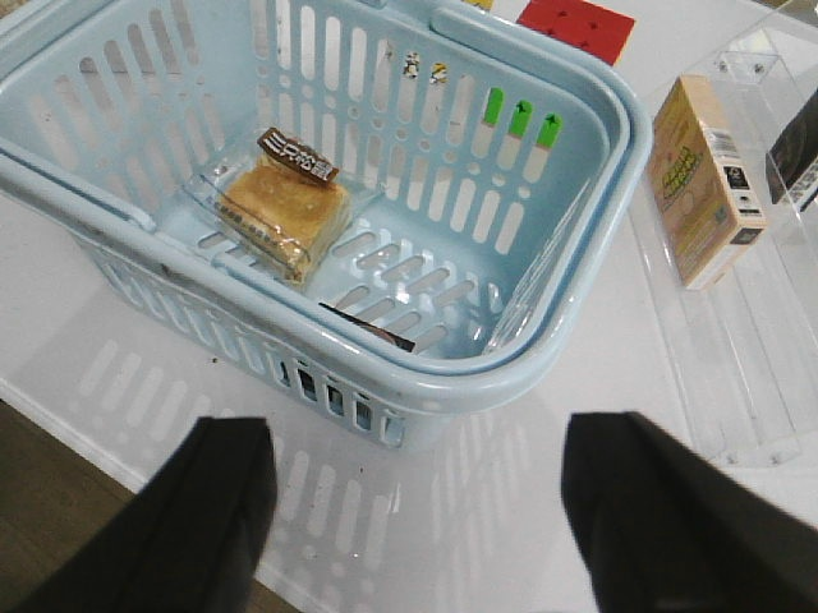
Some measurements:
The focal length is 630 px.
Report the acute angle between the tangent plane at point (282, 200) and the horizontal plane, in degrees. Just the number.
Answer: 4
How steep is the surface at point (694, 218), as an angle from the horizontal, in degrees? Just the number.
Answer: 90
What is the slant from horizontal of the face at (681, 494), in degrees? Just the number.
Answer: 86
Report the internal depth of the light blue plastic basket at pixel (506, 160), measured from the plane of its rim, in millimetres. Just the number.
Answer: 181
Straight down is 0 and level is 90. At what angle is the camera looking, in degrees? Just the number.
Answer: 31
